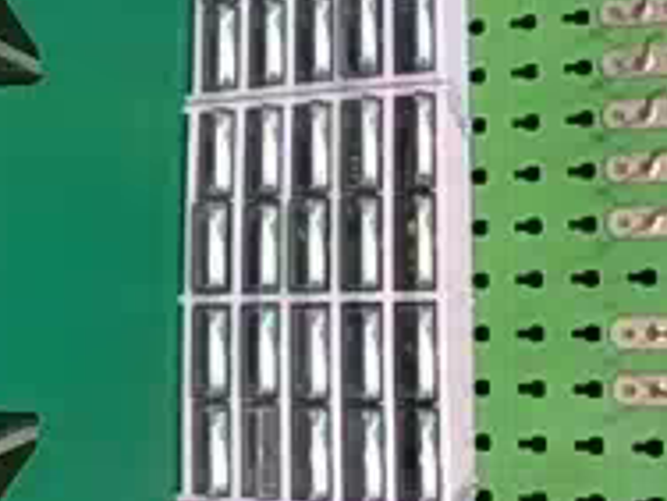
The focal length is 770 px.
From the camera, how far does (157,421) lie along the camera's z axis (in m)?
0.599

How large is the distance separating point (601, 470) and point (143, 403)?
15.62 inches

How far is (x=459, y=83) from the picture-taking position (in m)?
0.675

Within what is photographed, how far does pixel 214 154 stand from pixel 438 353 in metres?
0.246

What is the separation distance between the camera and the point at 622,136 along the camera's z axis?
27.24 inches

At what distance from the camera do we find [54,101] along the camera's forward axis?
1.620 ft

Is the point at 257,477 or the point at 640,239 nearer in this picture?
the point at 257,477

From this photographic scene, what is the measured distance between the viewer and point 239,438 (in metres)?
0.607

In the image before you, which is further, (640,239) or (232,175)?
(640,239)

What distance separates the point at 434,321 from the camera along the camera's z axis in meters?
0.574

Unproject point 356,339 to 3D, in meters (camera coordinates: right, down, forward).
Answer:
(0.019, 0.069, 0.593)

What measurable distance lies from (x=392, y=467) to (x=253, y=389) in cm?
12.5

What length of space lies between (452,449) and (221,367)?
192 mm

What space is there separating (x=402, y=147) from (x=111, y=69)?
22.1 centimetres

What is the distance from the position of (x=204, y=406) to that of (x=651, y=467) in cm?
38.7

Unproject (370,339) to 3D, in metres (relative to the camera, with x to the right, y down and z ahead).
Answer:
(0.029, 0.068, 0.586)

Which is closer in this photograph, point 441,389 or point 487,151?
point 441,389

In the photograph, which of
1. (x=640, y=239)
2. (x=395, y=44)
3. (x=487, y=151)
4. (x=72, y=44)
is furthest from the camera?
(x=487, y=151)

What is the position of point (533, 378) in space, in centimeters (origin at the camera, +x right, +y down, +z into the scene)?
(18.3, 11.7, 69.3)

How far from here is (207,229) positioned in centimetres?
63.3

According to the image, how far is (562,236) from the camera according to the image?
27.54 inches

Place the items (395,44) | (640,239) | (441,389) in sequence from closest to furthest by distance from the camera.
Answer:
(441,389) → (395,44) → (640,239)

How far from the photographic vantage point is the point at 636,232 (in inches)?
26.78
